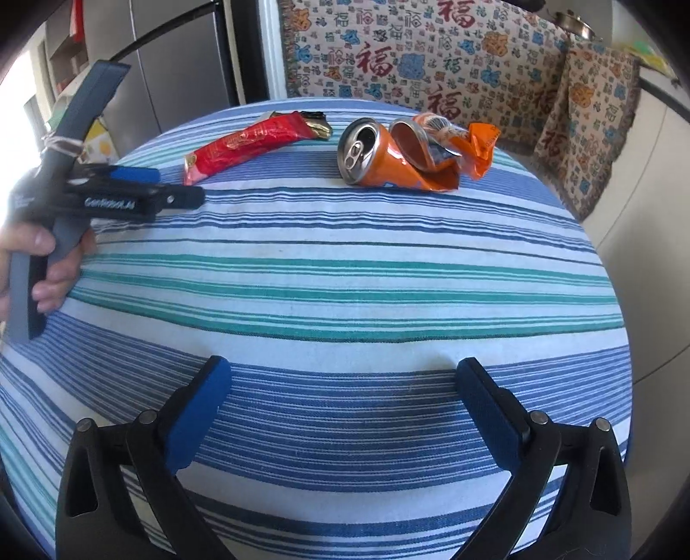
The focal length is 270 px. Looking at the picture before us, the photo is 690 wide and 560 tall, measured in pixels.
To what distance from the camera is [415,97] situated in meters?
0.677

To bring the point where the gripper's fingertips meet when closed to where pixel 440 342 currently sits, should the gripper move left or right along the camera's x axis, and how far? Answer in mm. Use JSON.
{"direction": "right", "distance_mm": 44}

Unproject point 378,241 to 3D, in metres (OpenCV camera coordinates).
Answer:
(0.021, -0.025, 0.152)

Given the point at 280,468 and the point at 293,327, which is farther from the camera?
the point at 293,327

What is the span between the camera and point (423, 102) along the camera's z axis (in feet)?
2.251

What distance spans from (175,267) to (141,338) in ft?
0.165

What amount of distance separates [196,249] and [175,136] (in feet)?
0.965

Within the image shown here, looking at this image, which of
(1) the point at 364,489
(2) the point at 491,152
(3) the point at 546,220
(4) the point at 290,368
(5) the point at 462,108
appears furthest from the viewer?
(5) the point at 462,108

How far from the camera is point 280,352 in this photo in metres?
0.113

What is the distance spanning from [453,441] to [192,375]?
11.8cm

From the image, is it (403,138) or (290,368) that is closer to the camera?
(290,368)

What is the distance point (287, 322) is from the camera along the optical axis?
0.122m

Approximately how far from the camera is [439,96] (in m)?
0.653

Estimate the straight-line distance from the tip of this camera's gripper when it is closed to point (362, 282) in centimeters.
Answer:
3.9

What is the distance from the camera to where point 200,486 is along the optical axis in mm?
74

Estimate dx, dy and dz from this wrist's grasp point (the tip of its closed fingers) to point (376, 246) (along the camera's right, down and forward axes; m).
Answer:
(0.018, -0.059, 0.022)

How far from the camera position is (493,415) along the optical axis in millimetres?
68

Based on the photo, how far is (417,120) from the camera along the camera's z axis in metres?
0.199

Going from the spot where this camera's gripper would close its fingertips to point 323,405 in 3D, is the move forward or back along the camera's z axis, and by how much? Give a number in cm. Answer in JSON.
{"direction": "back", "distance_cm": 3.0}

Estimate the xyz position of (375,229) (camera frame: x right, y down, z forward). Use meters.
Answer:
(0.020, -0.034, 0.159)

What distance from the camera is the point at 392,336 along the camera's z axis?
117 millimetres

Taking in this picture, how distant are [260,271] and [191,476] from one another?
110 millimetres

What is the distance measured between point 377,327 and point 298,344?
1.46 inches

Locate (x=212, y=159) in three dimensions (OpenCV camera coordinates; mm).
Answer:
(-113, -110, 192)

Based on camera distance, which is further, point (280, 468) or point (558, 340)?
point (558, 340)

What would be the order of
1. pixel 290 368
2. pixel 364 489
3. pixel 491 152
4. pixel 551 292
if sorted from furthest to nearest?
pixel 491 152 > pixel 551 292 > pixel 290 368 > pixel 364 489

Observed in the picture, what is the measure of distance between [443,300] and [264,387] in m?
0.095
